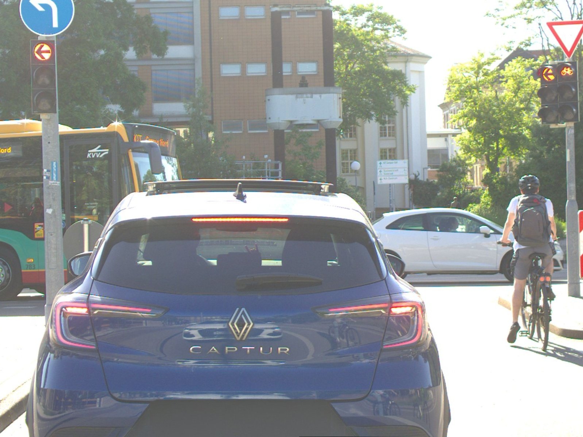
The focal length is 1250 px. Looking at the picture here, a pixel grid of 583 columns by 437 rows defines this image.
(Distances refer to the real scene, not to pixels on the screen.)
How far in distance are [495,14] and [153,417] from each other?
6551cm

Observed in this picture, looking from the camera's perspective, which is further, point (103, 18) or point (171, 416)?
point (103, 18)

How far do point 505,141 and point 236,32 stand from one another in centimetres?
1838

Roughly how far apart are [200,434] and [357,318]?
0.80 meters

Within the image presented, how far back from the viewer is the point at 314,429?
4766 millimetres

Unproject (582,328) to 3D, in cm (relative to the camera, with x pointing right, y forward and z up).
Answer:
(321, 1380, -121)

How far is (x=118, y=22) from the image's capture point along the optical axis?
5561 centimetres

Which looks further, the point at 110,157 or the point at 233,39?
the point at 233,39

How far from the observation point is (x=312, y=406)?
15.9ft

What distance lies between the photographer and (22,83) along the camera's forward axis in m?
51.6

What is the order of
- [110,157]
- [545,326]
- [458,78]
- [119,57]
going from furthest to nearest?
1. [458,78]
2. [119,57]
3. [110,157]
4. [545,326]

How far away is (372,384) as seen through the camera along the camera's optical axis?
488 centimetres

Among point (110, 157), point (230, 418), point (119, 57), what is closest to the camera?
point (230, 418)

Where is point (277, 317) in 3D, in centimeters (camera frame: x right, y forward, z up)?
(-6, 490, -38)

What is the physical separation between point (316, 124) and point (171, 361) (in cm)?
6276

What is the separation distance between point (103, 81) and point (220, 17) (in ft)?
87.8

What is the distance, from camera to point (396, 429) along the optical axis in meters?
4.90

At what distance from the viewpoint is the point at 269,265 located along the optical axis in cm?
493

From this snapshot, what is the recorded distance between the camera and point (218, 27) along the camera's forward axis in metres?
79.4

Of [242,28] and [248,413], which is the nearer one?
[248,413]

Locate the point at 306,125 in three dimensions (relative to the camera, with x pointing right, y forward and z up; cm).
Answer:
(84, 6721, 495)

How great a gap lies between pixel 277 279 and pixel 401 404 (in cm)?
69

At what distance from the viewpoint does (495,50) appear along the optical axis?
71.8 meters
